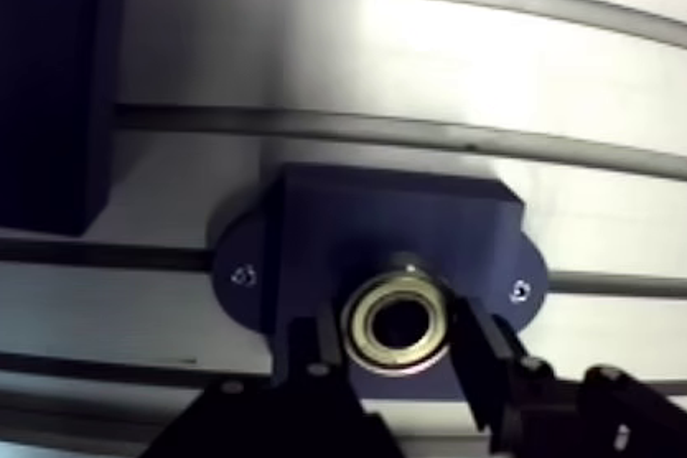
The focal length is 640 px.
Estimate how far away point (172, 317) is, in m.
0.23
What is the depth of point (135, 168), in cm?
20.6
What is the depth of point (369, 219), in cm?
18.6
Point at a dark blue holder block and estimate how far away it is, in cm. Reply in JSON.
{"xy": [338, 218], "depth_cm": 18.6}
